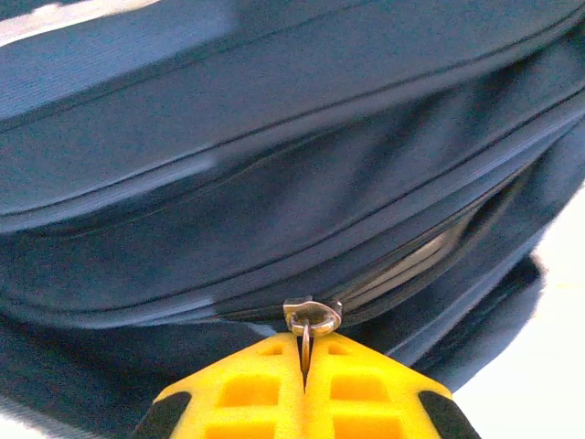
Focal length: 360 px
Operator: Checking: how far is the zipper slider seen at (312, 315) from my camera right now?
A. 8 cm
B. 17 cm
C. 4 cm
Robot: A. 8 cm
Operator: Need the closer of the surface at (562, 369) and the surface at (164, 399) to the camera.
A. the surface at (562, 369)
B. the surface at (164, 399)
Robot: B. the surface at (164, 399)
Operator: Estimate depth: the surface at (194, 390).
A. 11 cm
B. 6 cm
Robot: B. 6 cm
Operator: the depth at the surface at (102, 182)?
A. 14 cm
B. 24 cm
C. 40 cm
D. 8 cm
Robot: D. 8 cm
Operator: depth of the surface at (274, 231)
A. 4 cm
B. 2 cm
C. 8 cm
Robot: C. 8 cm
